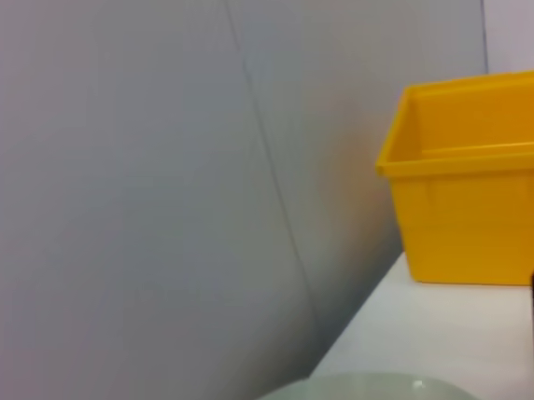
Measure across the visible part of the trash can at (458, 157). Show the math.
Actual size ~ 17.2 cm
Opposite edges: (458, 79), (458, 282)
Size in the image = 282 - 79 = 203 px
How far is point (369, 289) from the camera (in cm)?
53.0
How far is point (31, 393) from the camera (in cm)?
28.1
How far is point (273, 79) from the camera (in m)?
0.396
